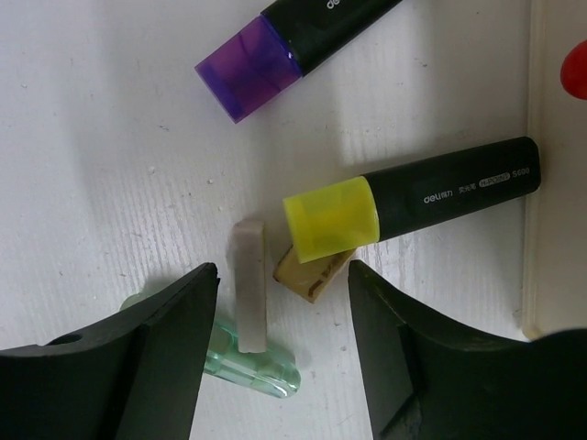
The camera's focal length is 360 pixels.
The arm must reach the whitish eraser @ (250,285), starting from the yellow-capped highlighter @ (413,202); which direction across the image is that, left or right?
Left.
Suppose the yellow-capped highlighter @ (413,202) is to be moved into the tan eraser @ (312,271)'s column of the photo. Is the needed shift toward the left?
Yes.
